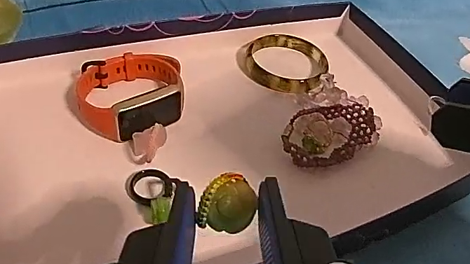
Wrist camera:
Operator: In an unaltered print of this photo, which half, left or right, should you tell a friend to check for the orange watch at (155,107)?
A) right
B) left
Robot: B)
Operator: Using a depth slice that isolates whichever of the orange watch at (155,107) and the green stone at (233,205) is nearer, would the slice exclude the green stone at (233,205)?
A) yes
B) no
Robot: B)
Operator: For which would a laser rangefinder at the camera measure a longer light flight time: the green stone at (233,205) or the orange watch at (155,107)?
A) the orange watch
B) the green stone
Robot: A)
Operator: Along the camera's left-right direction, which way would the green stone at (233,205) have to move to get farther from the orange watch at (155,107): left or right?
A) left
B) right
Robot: B)
